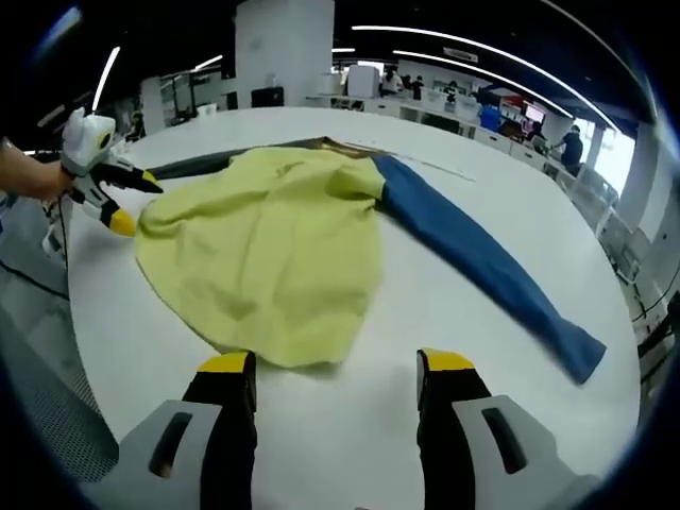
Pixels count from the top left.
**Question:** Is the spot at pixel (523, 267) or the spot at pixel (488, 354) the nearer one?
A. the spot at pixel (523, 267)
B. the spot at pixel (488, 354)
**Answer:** B.

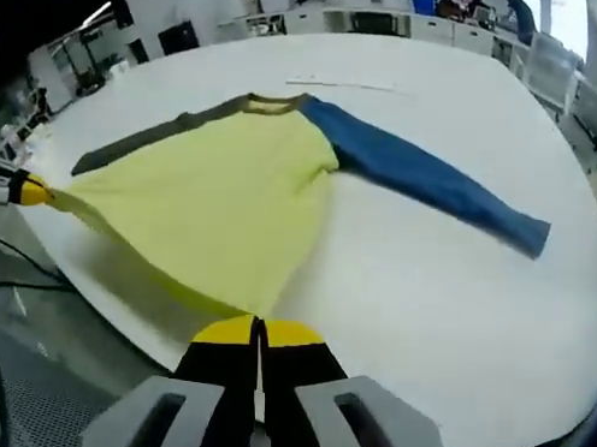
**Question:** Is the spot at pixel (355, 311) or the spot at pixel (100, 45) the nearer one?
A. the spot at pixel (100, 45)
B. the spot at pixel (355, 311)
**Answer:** B.

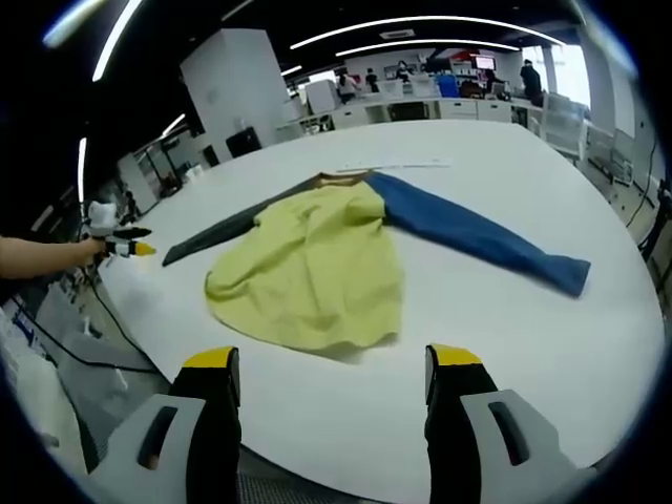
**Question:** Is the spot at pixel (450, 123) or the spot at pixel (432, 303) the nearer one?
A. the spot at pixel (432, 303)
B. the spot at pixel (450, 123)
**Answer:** A.

